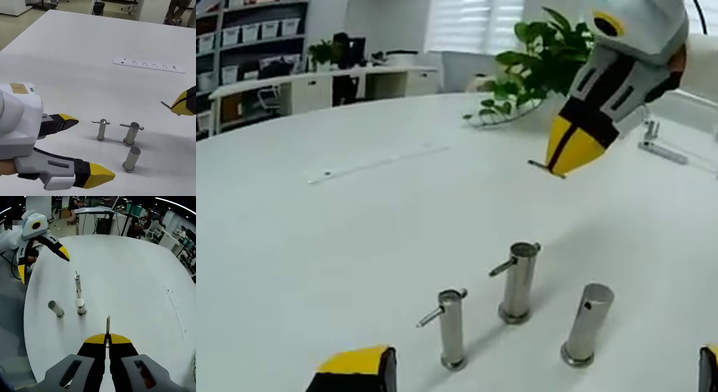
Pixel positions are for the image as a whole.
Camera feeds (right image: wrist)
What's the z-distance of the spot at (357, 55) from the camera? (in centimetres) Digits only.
330.8
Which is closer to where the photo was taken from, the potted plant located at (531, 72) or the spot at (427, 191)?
spot at (427, 191)
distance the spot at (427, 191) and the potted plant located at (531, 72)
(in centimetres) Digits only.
53.3
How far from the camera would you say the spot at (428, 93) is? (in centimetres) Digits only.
319.9
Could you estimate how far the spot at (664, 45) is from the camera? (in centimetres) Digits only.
17.6
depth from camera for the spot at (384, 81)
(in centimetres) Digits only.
333.7
